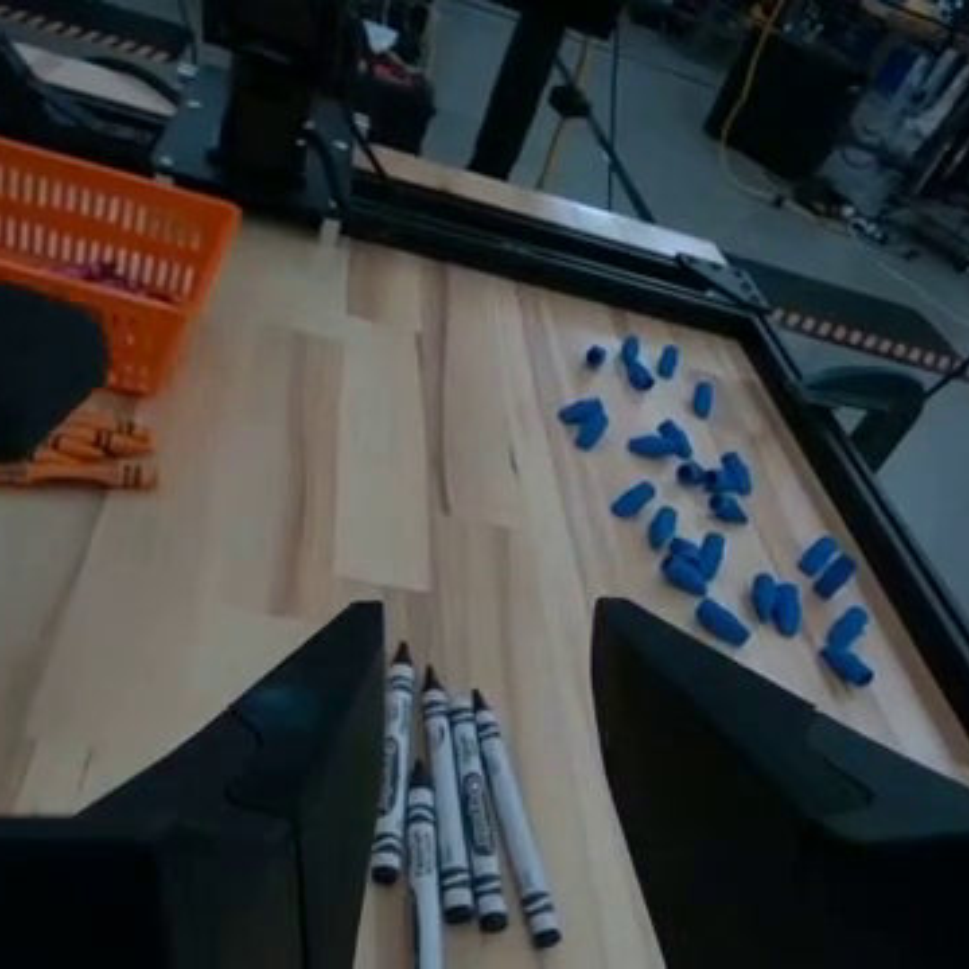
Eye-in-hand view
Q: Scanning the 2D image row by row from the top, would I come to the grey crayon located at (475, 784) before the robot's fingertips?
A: No
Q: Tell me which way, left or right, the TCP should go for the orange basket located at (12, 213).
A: Left
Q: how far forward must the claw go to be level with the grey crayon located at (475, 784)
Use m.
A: 0.140 meters
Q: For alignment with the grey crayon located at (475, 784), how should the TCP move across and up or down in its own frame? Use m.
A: 0.014 meters right; 0.137 meters down
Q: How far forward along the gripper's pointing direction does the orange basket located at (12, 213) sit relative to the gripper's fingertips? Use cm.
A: 36.2 centimeters
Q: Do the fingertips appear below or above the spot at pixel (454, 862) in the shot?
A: Above
